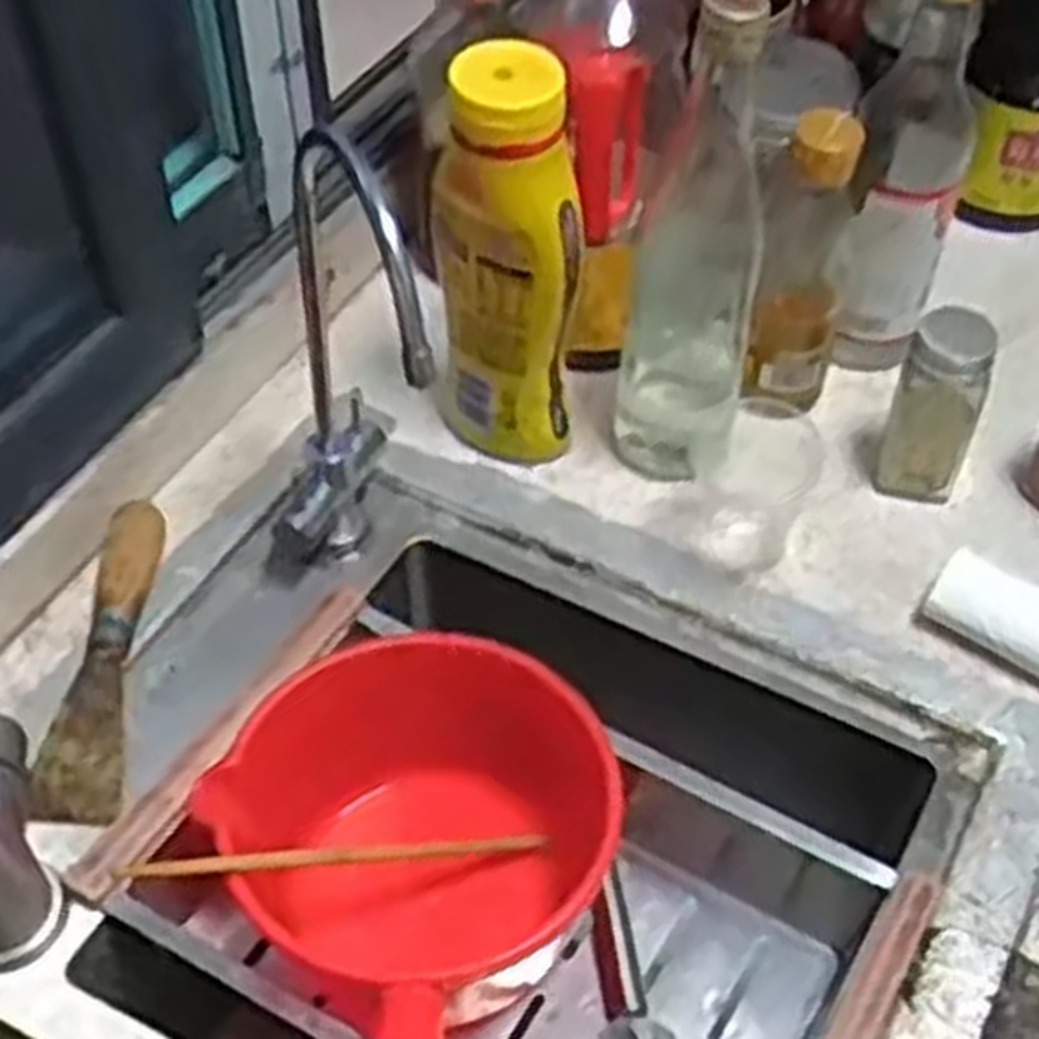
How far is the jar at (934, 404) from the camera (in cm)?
80.9
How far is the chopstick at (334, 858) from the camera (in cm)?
65.2
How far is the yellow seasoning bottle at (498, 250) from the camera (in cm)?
75.7
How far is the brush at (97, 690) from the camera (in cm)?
70.6
